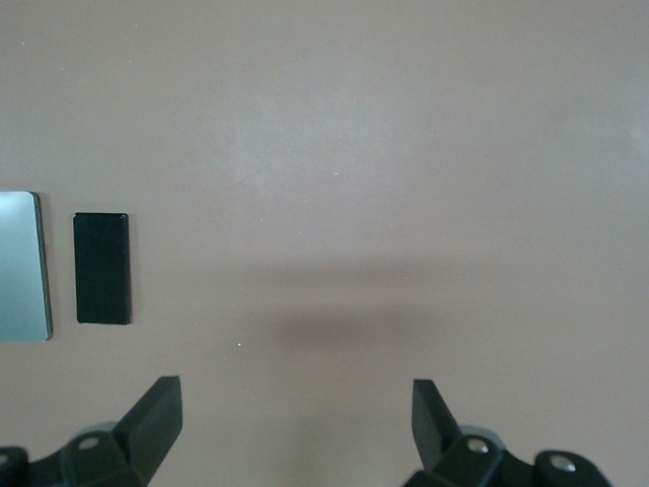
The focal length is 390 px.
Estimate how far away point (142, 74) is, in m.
0.52
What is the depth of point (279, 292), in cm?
55.6
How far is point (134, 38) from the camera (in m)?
0.51
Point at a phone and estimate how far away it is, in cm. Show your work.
Location: (102, 259)
Endpoints: (100, 213), (104, 323)
Span in the image = √((104 - 100)² + (323 - 213)²) = 110 px
True span ≈ 15.5 cm
Distance from the camera = focal length · true span / span in the image = 390 · 15.5 / 110 = 55.0 cm
